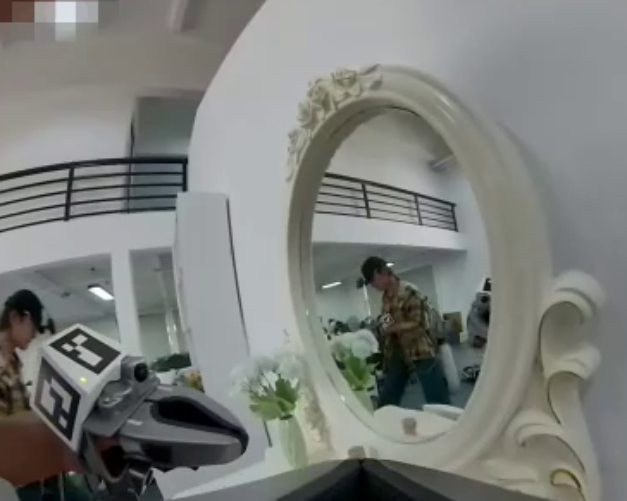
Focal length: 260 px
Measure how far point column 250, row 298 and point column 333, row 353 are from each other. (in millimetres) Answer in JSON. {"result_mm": 625}
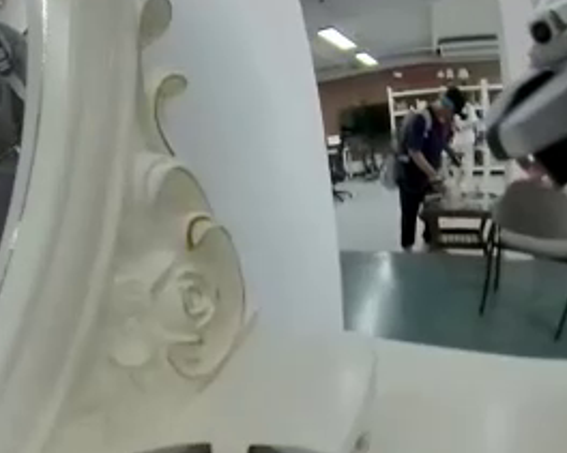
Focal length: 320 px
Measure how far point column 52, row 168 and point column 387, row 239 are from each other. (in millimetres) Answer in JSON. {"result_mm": 3478}
